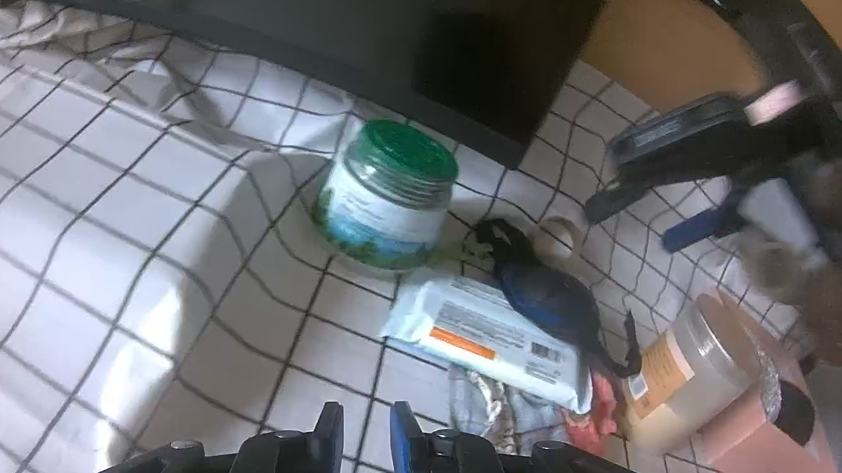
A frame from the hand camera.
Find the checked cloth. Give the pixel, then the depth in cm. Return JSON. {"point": [49, 236], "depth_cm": 19.2}
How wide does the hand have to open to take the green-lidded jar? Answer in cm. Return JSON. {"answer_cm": 7.8}
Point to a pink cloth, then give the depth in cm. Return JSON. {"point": [594, 409], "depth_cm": 26.3}
